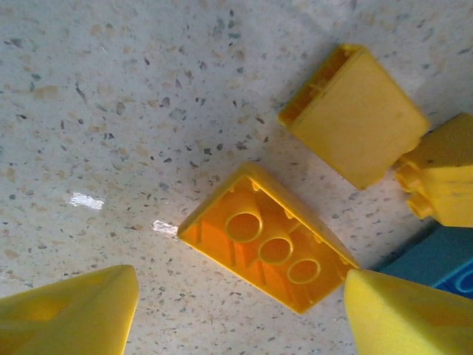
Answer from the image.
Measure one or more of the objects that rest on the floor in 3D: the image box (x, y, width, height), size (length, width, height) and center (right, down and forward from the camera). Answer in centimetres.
1. yellow toy block: [279, 44, 150, 145], [3.9, 3.1, 1.6], [3.9, -1.9, 9.7] cm

